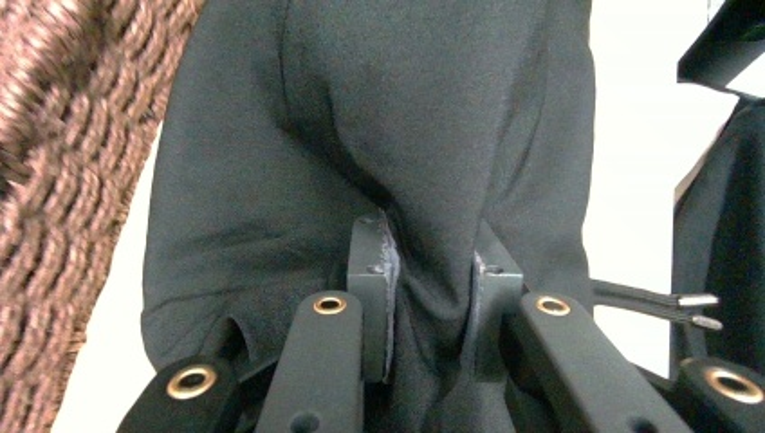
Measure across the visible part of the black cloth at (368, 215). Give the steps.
True size ≈ 15.5 cm
Endpoints: (150, 215), (583, 215)
Size in pixels = 583 − 150 = 433 px
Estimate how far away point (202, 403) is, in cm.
5.2
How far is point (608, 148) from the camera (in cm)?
18.9
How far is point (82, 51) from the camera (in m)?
0.132
